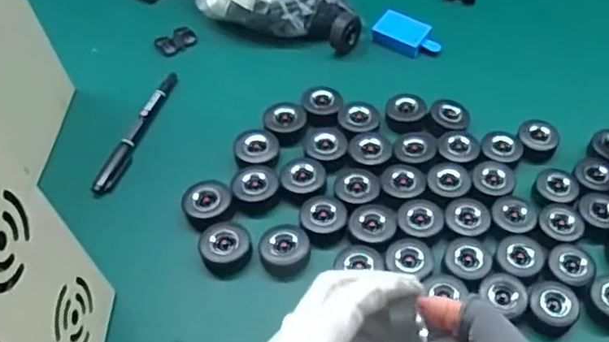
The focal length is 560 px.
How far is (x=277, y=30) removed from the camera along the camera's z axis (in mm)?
579

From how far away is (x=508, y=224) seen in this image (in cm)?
42.5

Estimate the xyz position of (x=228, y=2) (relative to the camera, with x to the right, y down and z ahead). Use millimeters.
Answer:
(-69, -160, 570)

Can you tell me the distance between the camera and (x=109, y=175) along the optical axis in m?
0.489

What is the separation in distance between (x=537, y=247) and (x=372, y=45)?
0.274 meters

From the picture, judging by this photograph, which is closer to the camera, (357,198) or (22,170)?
(22,170)

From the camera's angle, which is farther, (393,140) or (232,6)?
(232,6)

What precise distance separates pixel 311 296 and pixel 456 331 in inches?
3.42

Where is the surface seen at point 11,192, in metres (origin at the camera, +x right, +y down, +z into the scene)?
(-0.141, 0.012, 0.304)

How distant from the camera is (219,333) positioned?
40.5 cm

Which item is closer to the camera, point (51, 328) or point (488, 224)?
point (51, 328)

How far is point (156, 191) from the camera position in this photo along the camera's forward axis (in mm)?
480

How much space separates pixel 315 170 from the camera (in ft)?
1.545

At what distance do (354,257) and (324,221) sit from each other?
42mm

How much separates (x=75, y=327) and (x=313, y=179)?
7.87 inches

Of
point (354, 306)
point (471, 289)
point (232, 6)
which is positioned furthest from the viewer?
point (232, 6)

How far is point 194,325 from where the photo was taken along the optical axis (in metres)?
0.408

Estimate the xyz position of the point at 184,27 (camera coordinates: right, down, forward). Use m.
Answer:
(-0.114, -0.140, 0.596)

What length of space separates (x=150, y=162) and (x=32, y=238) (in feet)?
0.614

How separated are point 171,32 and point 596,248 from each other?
45.0cm

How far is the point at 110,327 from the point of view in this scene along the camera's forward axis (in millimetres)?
408

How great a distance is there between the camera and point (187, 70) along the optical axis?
22.38 inches

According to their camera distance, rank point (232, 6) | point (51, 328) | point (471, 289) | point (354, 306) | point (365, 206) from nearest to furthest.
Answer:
point (354, 306), point (51, 328), point (471, 289), point (365, 206), point (232, 6)
